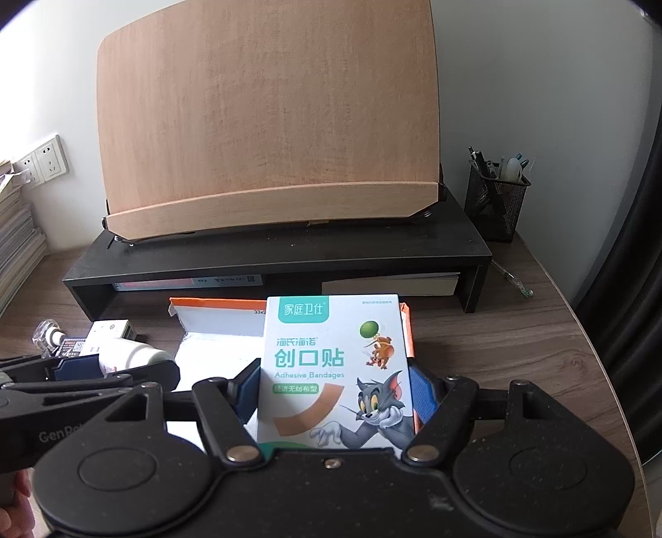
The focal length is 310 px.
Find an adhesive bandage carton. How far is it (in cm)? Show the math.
Pixel: (334, 376)
Endpoints: (260, 372), (408, 375)
Span in pixels = sqrt((408 - 260)^2 + (375 - 372)^2) = 148 px
Real span: about 6.1 cm
Depth = focal length * real span / span in pixels = 310 * 6.1 / 148 = 12.8 cm
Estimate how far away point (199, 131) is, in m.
0.266
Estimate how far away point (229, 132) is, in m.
0.267
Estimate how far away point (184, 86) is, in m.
0.242
